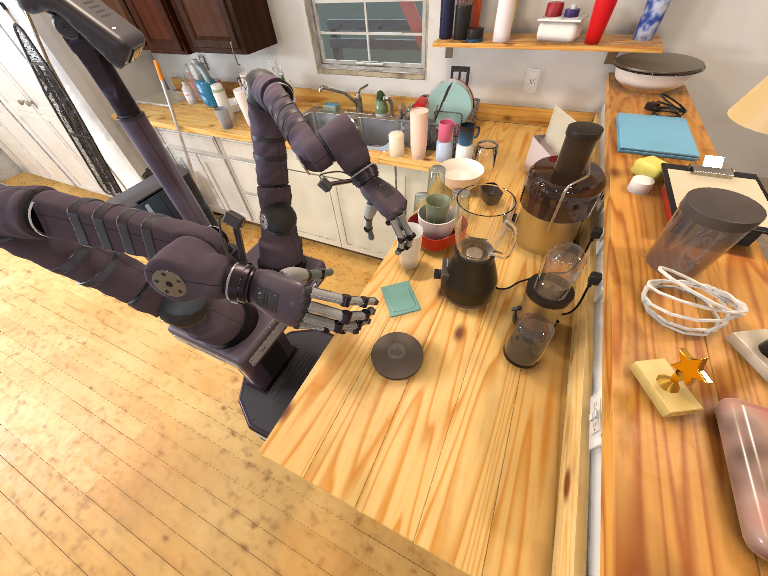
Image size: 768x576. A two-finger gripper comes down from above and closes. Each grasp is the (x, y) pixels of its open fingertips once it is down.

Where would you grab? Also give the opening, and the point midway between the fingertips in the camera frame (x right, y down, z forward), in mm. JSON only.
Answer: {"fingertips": [[677, 348], [700, 392]], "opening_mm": 70, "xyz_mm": [440, 117, 444]}

